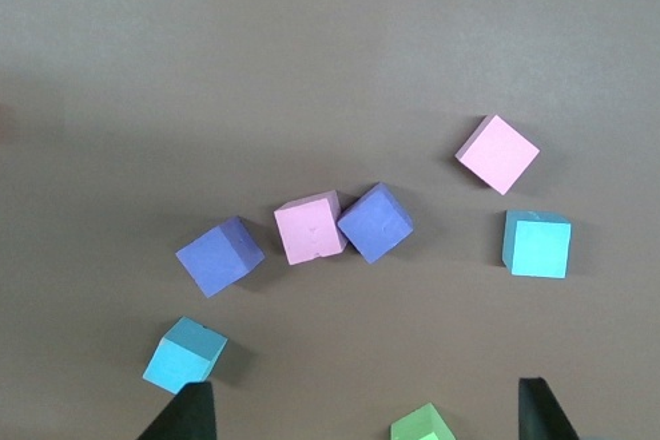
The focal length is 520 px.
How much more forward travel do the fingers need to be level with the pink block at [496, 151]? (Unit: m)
0.375 m
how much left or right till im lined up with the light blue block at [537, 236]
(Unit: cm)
Right by 15.8 cm
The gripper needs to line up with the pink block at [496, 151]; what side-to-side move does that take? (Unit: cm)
Right by 11.0 cm
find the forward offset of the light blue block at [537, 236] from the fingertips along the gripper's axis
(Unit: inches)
15.1 in
